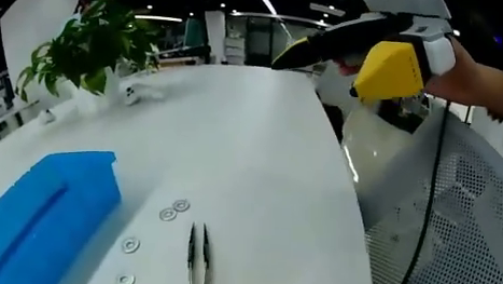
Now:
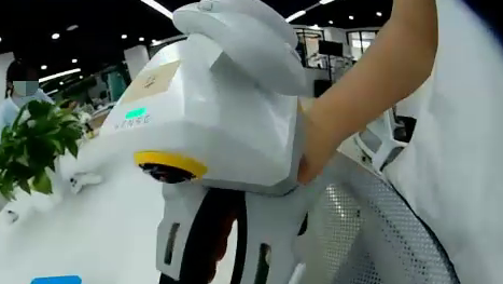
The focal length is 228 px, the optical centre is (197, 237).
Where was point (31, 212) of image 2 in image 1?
[71, 115]
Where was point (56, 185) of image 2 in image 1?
[109, 89]
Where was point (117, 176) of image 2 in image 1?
[183, 97]
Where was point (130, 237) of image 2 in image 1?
[190, 145]
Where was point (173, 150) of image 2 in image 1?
out of view
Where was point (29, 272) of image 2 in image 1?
hidden
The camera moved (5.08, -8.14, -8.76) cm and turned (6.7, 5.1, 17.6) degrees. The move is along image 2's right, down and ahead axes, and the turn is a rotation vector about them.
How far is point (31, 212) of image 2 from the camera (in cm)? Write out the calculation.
Same point in image 1: (71, 115)
Lens distortion: too large to triangulate
Depth ~ 63.9 cm
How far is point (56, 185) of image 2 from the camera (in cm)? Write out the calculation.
Same point in image 1: (109, 89)
Lens distortion: too large to triangulate
Depth ~ 57.5 cm
